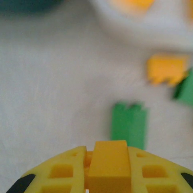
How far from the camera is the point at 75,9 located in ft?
0.488

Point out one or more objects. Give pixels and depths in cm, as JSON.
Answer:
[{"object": "yellow-orange brick", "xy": [109, 171], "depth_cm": 6.3}]

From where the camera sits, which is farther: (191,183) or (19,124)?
(19,124)

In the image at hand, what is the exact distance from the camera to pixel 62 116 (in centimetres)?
15.4

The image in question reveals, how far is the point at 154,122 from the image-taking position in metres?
0.152

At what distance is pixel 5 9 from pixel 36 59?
0.053 meters

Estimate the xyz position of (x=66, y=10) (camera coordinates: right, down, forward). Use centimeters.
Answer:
(-2.8, -8.0, 14.9)

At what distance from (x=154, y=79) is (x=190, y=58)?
0.155 feet

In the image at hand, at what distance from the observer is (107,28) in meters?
0.149

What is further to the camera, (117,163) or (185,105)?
(185,105)

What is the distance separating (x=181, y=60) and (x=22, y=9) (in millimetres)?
152

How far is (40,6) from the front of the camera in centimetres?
14.8

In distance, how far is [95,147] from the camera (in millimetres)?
84

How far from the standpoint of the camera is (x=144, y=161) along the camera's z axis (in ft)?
0.228

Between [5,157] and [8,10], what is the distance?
0.454 feet

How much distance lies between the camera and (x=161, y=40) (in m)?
0.149

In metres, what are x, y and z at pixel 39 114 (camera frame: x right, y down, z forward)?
(-0.055, 0.017, 0.154)
